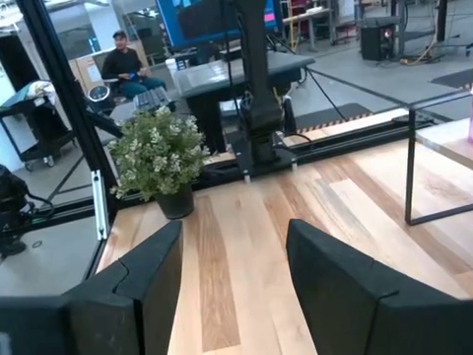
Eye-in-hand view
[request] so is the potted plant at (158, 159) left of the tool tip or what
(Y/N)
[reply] Y.
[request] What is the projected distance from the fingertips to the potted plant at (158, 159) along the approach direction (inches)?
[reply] Something like 16.4 in.
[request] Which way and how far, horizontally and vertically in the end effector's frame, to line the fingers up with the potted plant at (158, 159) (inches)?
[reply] It's 3.5 in to the left and 4.0 in down.
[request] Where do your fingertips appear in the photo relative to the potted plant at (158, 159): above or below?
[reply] The fingertips appear below the potted plant at (158, 159) in the photo.
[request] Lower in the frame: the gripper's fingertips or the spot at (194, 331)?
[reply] In the frame, the spot at (194, 331) appears lower than the gripper's fingertips.
